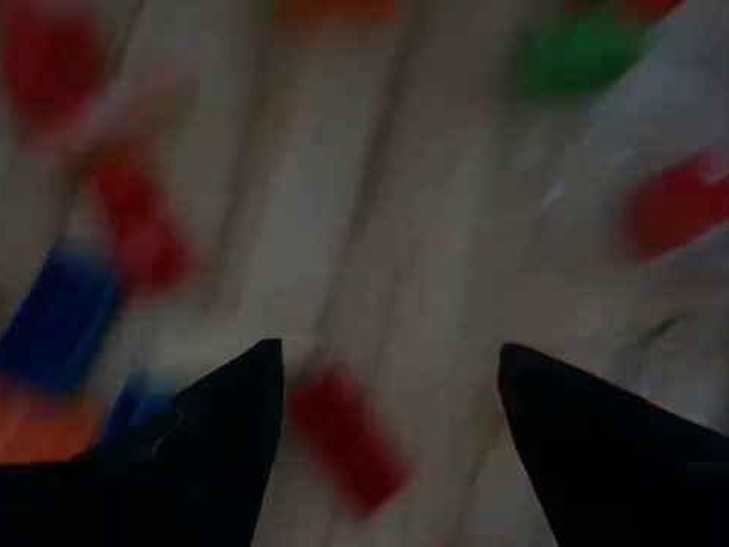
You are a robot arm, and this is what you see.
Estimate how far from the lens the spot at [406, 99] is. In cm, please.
Close to 29.3 cm.
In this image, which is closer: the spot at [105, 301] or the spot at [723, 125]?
Going with the spot at [105, 301].
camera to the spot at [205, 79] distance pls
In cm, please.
Close to 27.3 cm.
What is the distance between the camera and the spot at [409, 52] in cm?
About 29.9 cm.
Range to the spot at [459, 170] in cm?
The spot at [459, 170] sits about 29.1 cm away.
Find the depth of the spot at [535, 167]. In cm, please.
Somewhere near 30.1 cm.
